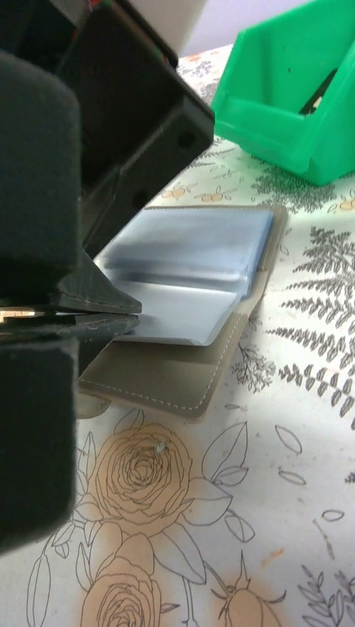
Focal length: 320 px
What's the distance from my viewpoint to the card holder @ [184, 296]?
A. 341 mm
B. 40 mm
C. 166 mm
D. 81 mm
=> C.
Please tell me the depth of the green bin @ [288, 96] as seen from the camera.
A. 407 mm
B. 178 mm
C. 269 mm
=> C.
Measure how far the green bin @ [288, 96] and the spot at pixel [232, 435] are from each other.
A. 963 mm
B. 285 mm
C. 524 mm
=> B.
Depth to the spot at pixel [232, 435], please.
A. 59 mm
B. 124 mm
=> B.
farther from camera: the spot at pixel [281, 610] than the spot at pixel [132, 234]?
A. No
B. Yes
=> A.
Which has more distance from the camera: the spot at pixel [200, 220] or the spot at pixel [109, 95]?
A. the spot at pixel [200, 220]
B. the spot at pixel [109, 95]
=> A.
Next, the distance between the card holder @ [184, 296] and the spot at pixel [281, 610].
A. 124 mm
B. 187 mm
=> A.
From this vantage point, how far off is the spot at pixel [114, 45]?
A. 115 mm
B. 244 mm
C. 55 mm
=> A.
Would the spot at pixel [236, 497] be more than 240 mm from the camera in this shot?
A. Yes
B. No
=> B.
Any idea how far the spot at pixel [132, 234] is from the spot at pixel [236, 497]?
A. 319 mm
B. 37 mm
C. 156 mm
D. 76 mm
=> C.
